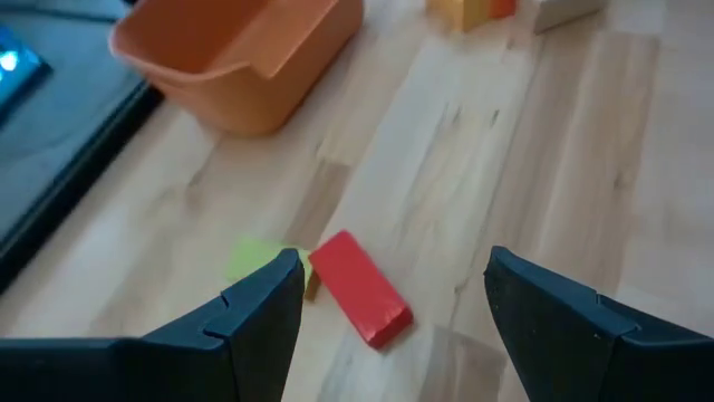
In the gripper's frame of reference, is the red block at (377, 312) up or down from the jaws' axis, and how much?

The up/down offset of the red block at (377, 312) from the tool axis, in gripper coordinates, is 6.3cm down.

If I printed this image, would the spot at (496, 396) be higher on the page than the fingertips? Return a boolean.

False.

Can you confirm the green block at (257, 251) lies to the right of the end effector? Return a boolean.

False

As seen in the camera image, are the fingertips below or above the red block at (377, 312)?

The fingertips appear above the red block at (377, 312) in the camera image.

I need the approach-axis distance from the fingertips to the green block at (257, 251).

About 12.6cm along the axis.

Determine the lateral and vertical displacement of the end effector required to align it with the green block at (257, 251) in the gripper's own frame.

It's 8.2cm left and 6.0cm down in the gripper's frame.

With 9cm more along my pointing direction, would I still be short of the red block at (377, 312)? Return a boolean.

False

